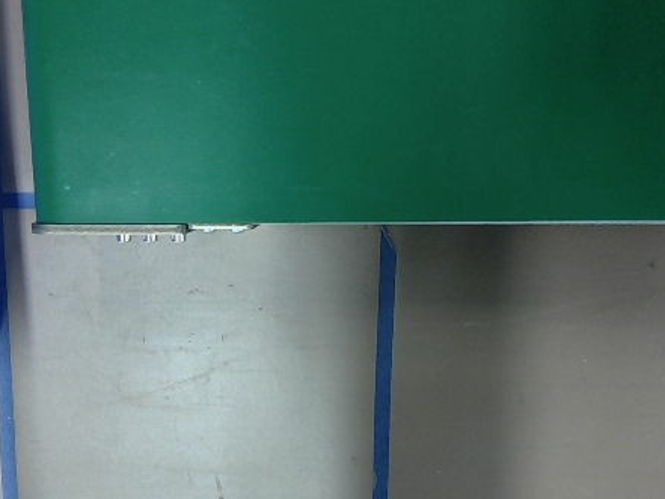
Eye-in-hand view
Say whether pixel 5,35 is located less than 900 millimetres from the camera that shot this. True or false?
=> true
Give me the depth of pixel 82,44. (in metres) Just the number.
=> 0.35
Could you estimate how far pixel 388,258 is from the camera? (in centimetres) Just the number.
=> 43
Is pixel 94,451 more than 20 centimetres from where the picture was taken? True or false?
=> true
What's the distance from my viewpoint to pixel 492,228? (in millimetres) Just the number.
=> 427
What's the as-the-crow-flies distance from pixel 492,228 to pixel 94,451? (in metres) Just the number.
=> 0.29
